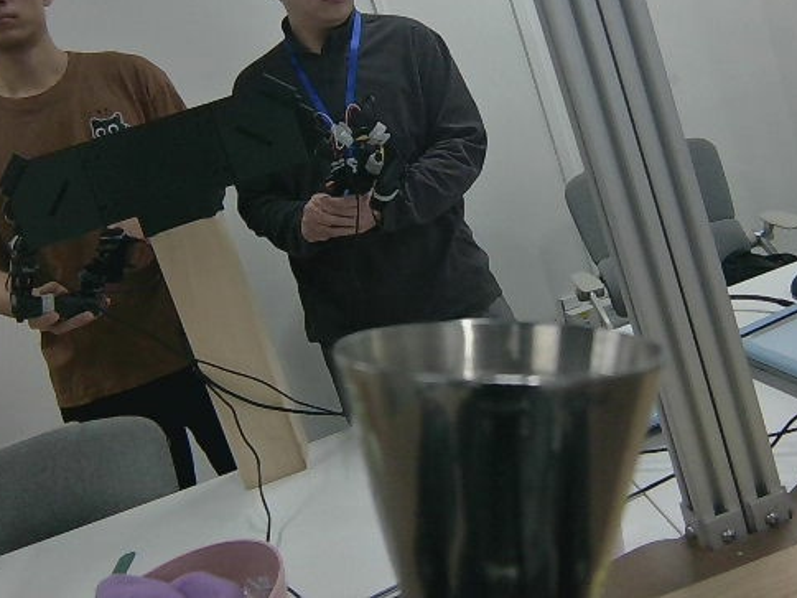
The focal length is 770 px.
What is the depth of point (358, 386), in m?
0.259
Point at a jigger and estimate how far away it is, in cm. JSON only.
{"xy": [486, 508], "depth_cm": 21.9}
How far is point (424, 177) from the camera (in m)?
1.362
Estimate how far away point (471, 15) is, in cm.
240.4
